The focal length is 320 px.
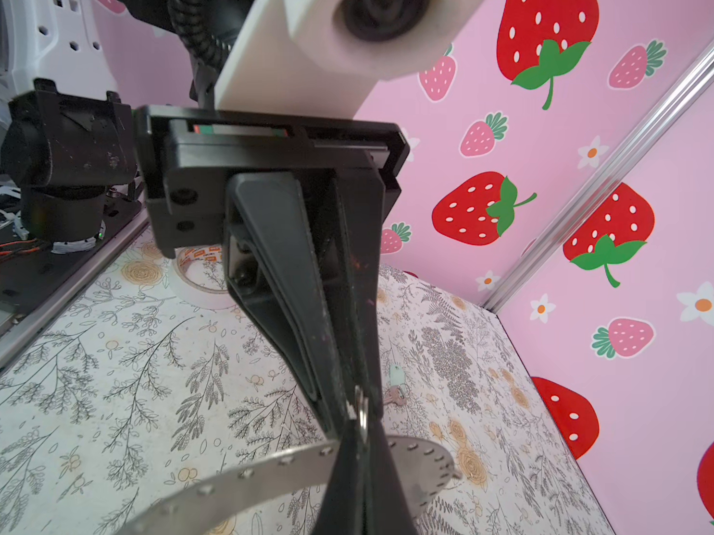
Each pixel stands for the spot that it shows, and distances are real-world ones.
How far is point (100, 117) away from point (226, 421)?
0.28 metres

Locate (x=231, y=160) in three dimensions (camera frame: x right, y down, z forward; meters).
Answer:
(-0.039, -0.031, 0.100)

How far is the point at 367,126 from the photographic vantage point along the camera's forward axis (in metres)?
0.14

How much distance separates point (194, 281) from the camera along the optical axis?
40.7cm

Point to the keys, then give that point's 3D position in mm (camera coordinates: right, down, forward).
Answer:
(361, 414), at (2, 41, 99)

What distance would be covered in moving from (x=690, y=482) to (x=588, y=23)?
67.0 cm

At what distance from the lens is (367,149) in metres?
0.14

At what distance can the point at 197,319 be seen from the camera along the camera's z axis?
369 millimetres

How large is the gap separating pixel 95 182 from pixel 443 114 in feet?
1.79

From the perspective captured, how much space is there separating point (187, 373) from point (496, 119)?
0.64m

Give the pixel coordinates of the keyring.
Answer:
(258, 469)

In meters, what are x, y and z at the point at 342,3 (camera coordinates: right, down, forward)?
(-0.003, -0.052, 0.066)

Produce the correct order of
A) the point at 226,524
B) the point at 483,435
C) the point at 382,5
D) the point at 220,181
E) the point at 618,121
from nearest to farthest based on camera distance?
the point at 382,5, the point at 220,181, the point at 226,524, the point at 483,435, the point at 618,121

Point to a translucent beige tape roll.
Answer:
(203, 279)

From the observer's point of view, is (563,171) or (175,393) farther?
(563,171)

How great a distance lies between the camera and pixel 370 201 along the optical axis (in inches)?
4.63

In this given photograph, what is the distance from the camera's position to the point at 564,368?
0.63 metres

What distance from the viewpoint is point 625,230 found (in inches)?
24.01

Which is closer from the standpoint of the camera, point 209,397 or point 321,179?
point 321,179

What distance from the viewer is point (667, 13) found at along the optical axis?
52.9cm
